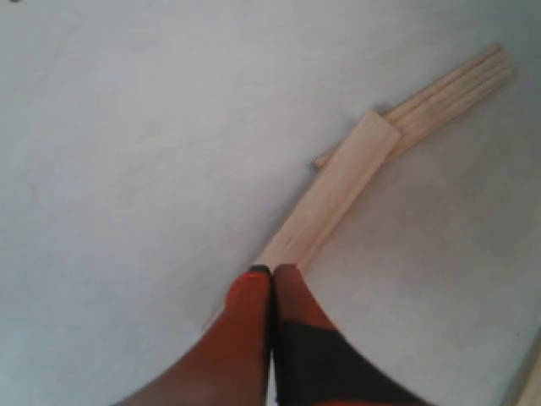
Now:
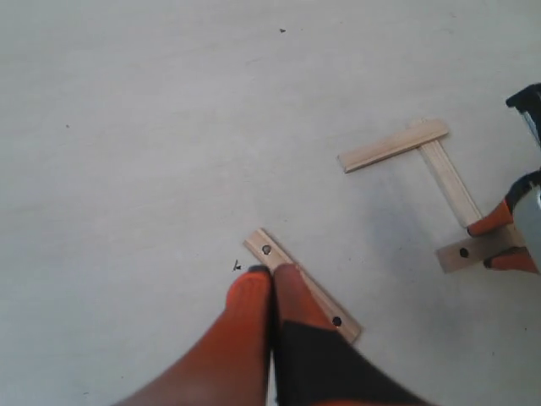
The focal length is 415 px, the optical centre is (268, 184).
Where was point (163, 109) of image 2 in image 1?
out of view
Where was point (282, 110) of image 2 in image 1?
[66, 206]
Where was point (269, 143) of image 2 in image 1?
[46, 315]
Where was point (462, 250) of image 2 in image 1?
out of view
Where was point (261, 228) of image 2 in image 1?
out of view
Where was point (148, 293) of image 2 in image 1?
out of view
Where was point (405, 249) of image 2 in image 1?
out of view
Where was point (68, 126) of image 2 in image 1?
out of view
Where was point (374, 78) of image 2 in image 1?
[278, 45]
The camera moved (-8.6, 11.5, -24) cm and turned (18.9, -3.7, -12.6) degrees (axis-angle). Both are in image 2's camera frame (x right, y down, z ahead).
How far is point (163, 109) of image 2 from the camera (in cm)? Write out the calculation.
In image 1: out of view, so can't triangulate
Depth by eye ≈ 37.1 cm
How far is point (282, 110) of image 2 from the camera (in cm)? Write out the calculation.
In image 1: (66, 206)
Lens distortion: small
Corrected for the turn = (66, 206) rotated by (-18.9, 3.7, 12.6) degrees = (73, 302)
Parallax in x = 73 - 282 = -209 px
Pixels from centre = 73 - 268 = -195 px
Depth = (focal length · move right - pixels from centre · move ahead) / parallax = (415 · (-8.6) - (-195) · (-24)) / (-209) = (-3569 - 4680) / (-209) = -8249 / (-209) = 39.5 cm
